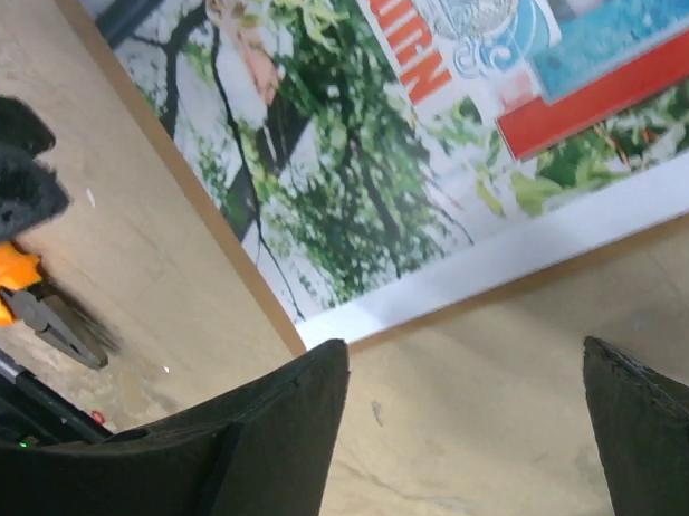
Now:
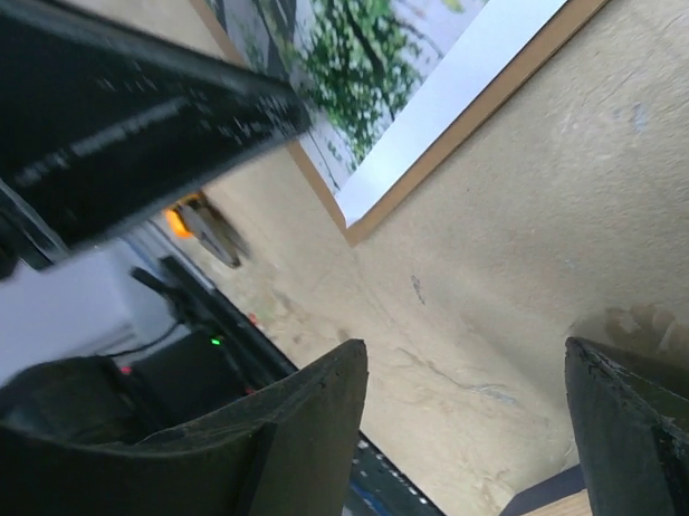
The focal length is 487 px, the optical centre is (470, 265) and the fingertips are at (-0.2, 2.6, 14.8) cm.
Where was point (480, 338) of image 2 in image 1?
[442, 459]
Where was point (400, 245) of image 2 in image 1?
[366, 373]
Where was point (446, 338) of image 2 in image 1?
[400, 457]
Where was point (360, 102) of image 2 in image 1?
[358, 252]
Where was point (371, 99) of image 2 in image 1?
[374, 254]
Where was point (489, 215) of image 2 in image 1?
[481, 366]
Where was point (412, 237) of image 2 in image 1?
[383, 369]
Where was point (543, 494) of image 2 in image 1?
out of view
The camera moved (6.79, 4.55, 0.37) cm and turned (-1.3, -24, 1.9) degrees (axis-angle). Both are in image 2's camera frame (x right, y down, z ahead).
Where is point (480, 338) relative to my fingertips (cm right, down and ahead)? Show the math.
In image 1: (442, 459)
Lens distortion: small
Corrected for the turn = (442, 459) rotated by (1.3, 24, -1.9) degrees = (660, 457)
Disparity in x = 660 - 480 = 180 px
Pixels from centre = 660 - 470 = 190 px
Depth = (focal length * move right - pixels from centre * move ahead) / disparity = (487 * 6.79 - 190 * 0.37) / 180 = (3306.73 - 70.3) / 180 = 3236.43 / 180 = 18.0 cm
Right of the camera = (x - centre x) * depth / focal length = (480 - 470) * 18.0 / 487 = 0.4 cm
Down from the camera = (y - centre y) * depth / focal length = (338 - 265) * 18.0 / 487 = 2.7 cm
From the fingertips = (right, down, depth) - fingertips = (0.4, 2.7, 18.0) - (-0.2, 2.6, 14.8) = (0.6, 0.1, 3.2) cm
Would the fingertips close on that exact spot? no
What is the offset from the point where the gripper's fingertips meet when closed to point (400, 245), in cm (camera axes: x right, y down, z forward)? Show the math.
In image 1: (366, 373)
Lens distortion: small
Corrected for the turn = (366, 373) rotated by (1.3, 24, -1.9) degrees = (576, 361)
Disparity in x = 576 - 400 = 176 px
Pixels from centre = 576 - 470 = 106 px
Depth = (focal length * move right - pixels from centre * move ahead) / disparity = (487 * 6.79 - 106 * 0.37) / 176 = (3306.73 - 39.22) / 176 = 3267.51 / 176 = 18.6 cm
Right of the camera = (x - centre x) * depth / focal length = (400 - 470) * 18.6 / 487 = -2.7 cm
Down from the camera = (y - centre y) * depth / focal length = (245 - 265) * 18.6 / 487 = -0.8 cm
From the fingertips = (right, down, depth) - fingertips = (-2.7, -0.8, 18.6) - (-0.2, 2.6, 14.8) = (-2.5, -3.4, 3.8) cm
Would the fingertips close on that exact spot? no
